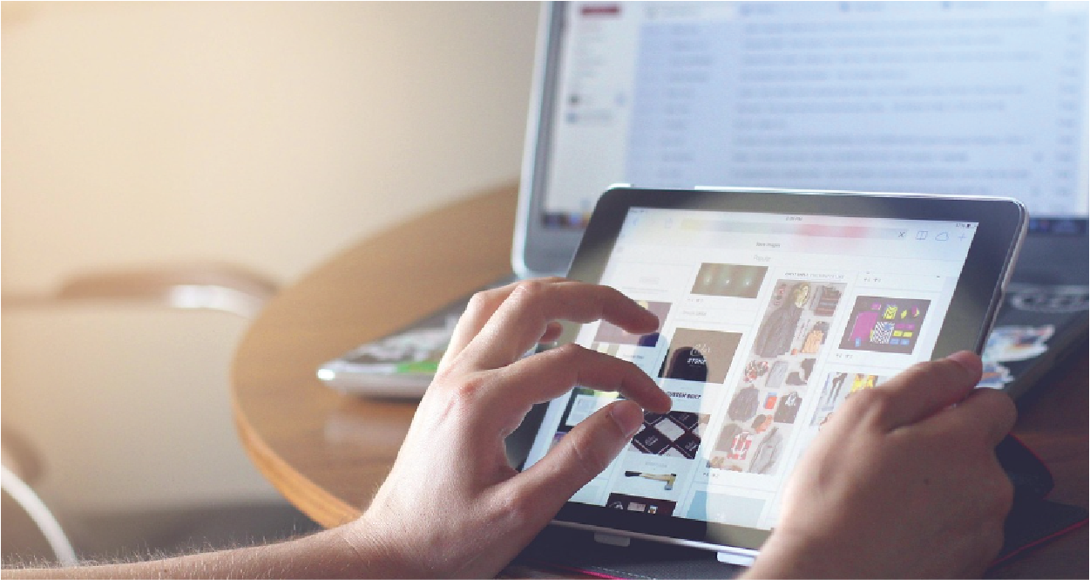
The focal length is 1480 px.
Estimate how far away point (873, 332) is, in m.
0.729
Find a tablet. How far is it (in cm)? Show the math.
Position in the image: (767, 336)
Opposite edges: (557, 515), (1015, 201)
Apparent span = sqrt((1015 - 557)^2 + (515 - 201)^2) = 555 px
Actual span ≈ 28.0 cm
Depth = focal length * actual span / apparent span = 1480 * 28.0 / 555 = 74.7 cm
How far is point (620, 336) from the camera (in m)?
0.795
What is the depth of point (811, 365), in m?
0.735
